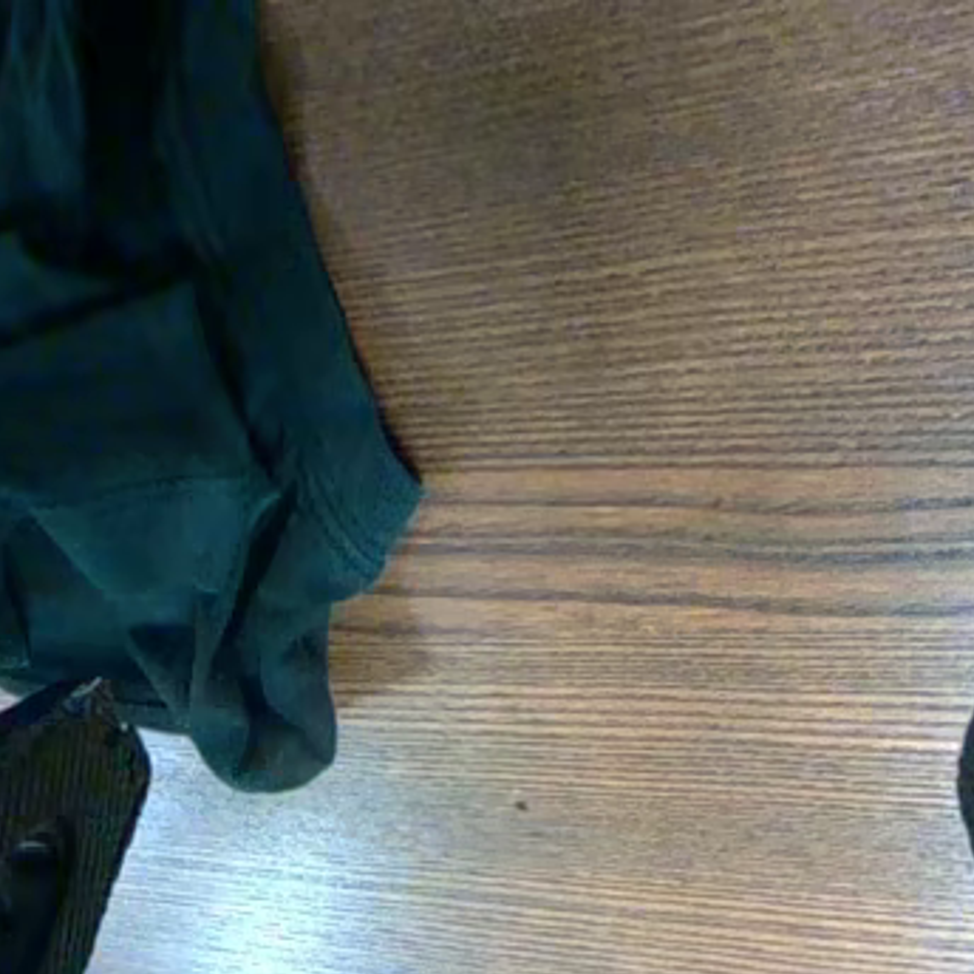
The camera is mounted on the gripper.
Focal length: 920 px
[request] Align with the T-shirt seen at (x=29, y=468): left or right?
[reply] left
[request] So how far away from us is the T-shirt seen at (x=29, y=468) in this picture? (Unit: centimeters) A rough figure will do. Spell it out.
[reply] eighteen centimetres
